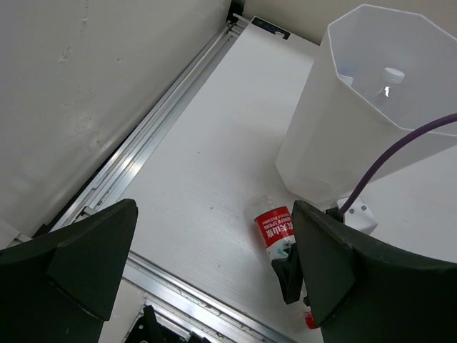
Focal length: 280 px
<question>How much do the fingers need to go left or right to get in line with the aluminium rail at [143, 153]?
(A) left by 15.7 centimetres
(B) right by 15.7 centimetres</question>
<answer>(A)</answer>
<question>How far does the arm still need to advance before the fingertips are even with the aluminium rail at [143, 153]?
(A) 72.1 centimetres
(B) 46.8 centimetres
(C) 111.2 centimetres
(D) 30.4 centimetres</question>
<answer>(D)</answer>
